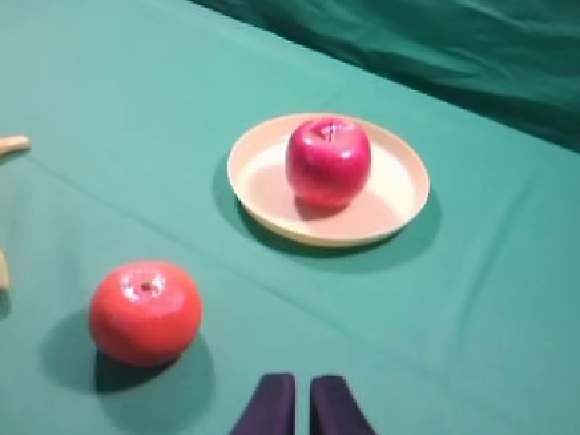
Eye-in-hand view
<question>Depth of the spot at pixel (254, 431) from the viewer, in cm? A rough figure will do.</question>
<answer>Depth: 9 cm.</answer>
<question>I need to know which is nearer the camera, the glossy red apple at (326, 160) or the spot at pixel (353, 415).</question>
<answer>The nearer one is the spot at pixel (353, 415).</answer>
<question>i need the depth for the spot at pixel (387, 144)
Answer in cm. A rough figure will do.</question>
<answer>Somewhere near 68 cm.</answer>
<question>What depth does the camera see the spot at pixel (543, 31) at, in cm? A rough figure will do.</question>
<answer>69 cm.</answer>
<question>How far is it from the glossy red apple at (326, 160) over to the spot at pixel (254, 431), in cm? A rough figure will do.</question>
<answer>Roughly 46 cm in a straight line.</answer>
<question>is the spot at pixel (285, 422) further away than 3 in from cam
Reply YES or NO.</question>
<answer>YES.</answer>
